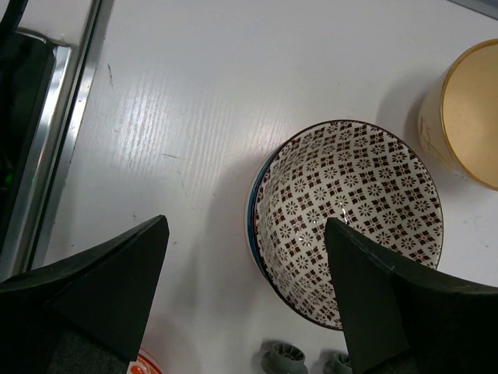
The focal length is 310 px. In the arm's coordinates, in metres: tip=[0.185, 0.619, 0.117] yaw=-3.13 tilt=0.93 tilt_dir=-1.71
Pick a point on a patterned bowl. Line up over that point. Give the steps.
Patterned bowl: pixel (350, 210)
Where the gripper would land: (225, 212)
Gap right in the image ≈ 0.086 m
Gap up in the image ≈ 0.003 m
Image right, in the arm's axes = (cos(yaw), sin(yaw)) = (cos(-3.13), sin(-3.13)) = (-1.000, -0.012)
Image up, in the arm's axes = (-sin(yaw), cos(yaw)) = (0.012, -1.000)
Move = gap right * image right + gap up * image up = 0.086 * (-1.000, -0.012) + 0.003 * (0.012, -1.000) = (-0.086, -0.004) m
Target = tip + move = (0.185, 0.619) + (-0.086, -0.004) = (0.099, 0.615) m
Length of the move = sqrt((-0.086)^2 + (-0.004)^2) = 0.086 m
Lined up before the move (within 0.02 m)? 0.086 >= 0.02, so no
